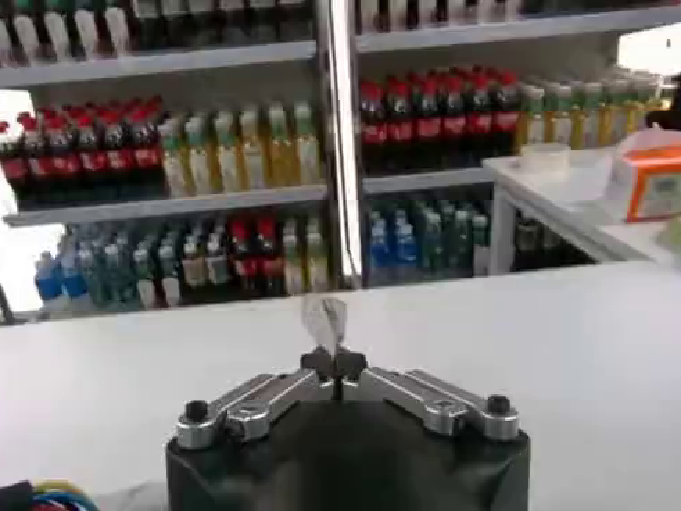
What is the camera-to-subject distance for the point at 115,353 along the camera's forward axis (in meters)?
0.459

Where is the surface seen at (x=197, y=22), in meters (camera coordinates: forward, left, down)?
(1.141, 0.359, -0.582)

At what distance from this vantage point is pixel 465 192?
1.486m

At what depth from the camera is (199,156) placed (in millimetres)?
1210

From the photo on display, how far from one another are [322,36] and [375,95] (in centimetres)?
25.1

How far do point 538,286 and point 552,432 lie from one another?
228mm

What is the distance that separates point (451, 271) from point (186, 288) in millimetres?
792

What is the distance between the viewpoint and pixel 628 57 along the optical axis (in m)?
1.518

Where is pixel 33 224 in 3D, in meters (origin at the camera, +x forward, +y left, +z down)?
(1.221, 0.845, -0.086)

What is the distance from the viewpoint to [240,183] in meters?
1.246

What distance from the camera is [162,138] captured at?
1.194 meters

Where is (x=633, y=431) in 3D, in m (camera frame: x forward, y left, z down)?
(0.334, -0.211, 0.126)

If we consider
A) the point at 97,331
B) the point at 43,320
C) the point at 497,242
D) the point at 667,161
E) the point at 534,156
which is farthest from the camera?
the point at 43,320

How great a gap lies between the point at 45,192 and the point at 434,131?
107.6 centimetres

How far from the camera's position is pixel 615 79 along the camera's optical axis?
1.279 meters

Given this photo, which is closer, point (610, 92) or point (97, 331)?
point (97, 331)

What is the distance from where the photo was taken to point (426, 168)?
49.91 inches

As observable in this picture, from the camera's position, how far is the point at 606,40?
59.68 inches

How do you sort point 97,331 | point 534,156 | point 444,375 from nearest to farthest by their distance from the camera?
point 444,375 < point 97,331 < point 534,156

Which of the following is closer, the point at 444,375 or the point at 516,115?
the point at 444,375

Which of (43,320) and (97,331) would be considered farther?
(43,320)

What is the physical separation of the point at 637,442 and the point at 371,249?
3.321 feet

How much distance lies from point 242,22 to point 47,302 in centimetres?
96.4
